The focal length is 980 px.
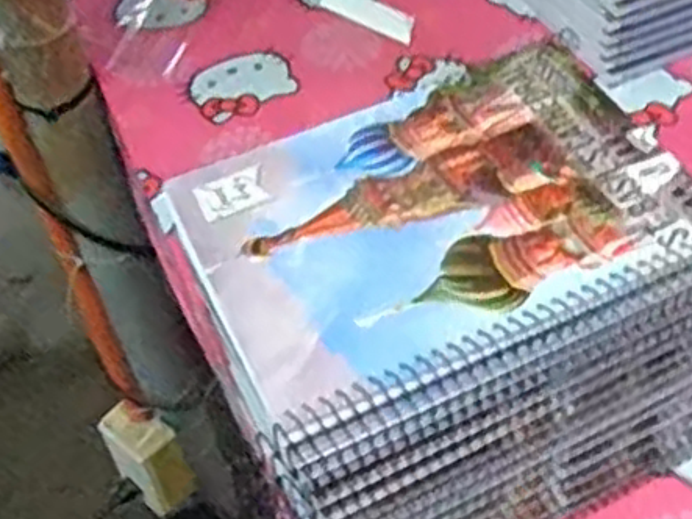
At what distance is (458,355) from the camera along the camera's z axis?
0.35 meters

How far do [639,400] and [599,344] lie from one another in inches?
2.57

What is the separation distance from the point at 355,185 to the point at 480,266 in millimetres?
72

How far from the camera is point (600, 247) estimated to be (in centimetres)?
38.0

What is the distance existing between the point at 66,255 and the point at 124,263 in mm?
49

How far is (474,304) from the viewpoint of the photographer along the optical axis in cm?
36.8

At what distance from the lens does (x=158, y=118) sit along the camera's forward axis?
2.388 feet

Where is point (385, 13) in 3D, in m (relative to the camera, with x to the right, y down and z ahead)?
(0.032, -0.198, 0.787)

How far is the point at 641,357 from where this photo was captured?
411mm

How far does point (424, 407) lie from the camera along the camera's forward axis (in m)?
0.36

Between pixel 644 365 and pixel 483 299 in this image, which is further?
pixel 644 365

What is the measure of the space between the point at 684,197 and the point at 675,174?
0.01 m

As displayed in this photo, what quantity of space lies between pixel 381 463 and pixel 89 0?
1.968 feet

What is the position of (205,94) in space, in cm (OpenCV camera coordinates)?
(-10.6, -12.4, 74.2)

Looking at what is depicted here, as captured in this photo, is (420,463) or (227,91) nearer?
(420,463)

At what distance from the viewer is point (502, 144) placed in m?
0.43

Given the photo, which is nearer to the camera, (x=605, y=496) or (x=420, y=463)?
(x=420, y=463)

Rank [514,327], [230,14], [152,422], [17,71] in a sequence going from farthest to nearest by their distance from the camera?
1. [152,422]
2. [230,14]
3. [17,71]
4. [514,327]

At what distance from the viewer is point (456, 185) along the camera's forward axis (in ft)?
1.35

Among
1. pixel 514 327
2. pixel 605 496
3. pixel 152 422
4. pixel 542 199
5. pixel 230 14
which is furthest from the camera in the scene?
pixel 152 422

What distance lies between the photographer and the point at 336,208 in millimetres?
415

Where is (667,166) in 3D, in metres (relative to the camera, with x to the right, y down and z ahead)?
(0.135, -0.039, 0.406)

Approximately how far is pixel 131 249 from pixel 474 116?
19.12 inches
